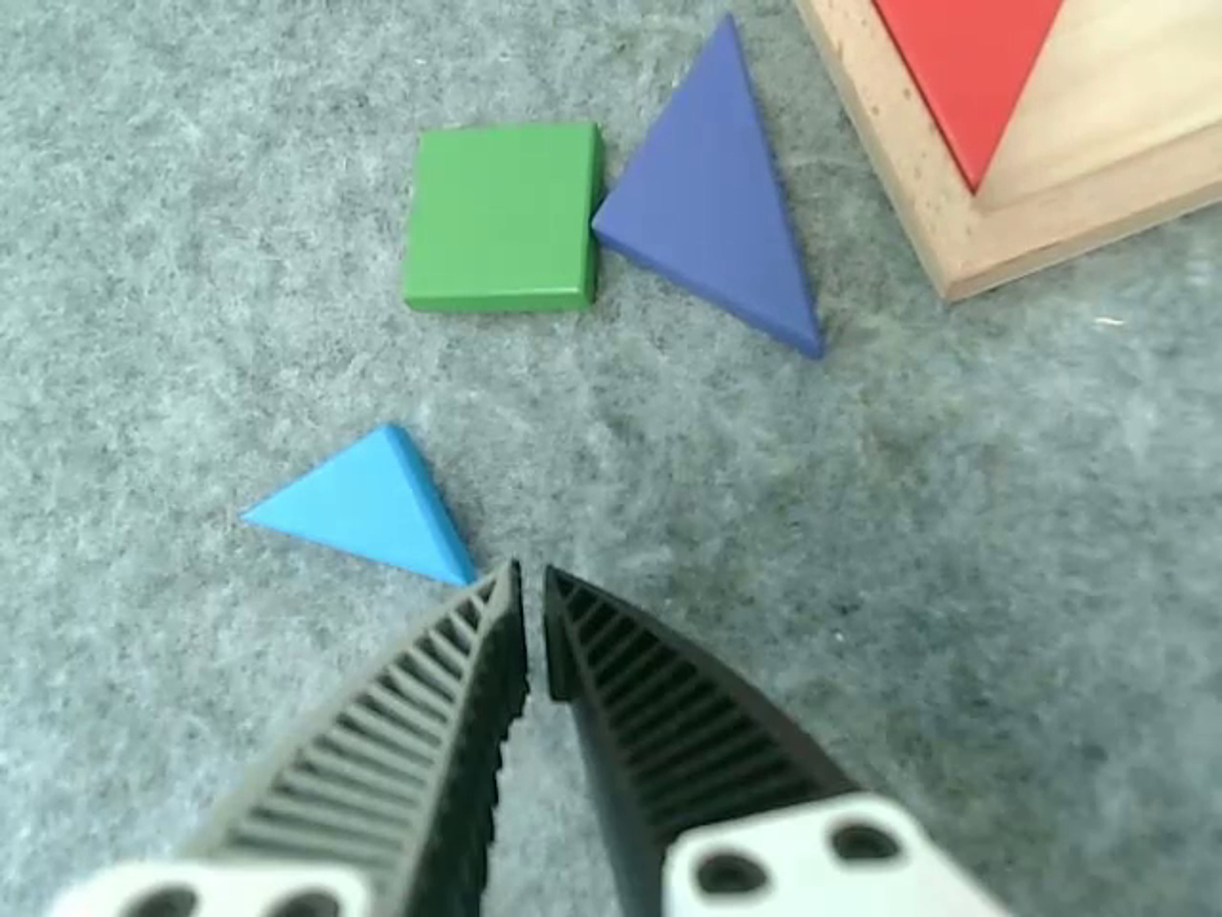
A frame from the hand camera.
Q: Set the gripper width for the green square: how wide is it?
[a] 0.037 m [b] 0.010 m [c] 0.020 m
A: [a]
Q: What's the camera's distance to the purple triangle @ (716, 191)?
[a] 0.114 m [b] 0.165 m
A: [b]
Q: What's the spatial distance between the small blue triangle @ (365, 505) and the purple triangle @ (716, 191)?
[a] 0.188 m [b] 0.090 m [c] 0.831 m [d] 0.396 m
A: [b]
